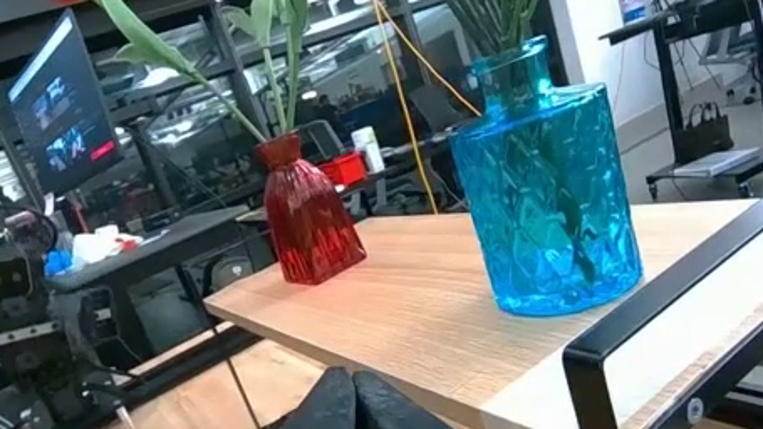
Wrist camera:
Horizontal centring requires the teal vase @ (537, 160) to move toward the left.
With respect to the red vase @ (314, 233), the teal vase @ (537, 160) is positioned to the right in the frame.
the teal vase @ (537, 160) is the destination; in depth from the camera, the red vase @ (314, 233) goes closer
